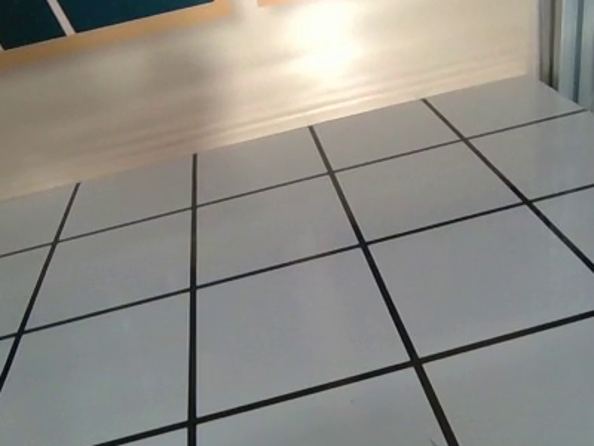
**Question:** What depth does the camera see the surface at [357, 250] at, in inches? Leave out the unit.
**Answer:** 13.0

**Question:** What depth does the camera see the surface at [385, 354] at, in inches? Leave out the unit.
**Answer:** 10.1

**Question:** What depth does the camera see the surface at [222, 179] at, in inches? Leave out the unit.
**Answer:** 17.8

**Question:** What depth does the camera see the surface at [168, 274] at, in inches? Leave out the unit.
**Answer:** 13.9

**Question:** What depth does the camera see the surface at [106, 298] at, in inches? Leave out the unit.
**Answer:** 13.6

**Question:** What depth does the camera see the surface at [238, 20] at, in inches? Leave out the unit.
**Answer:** 18.2

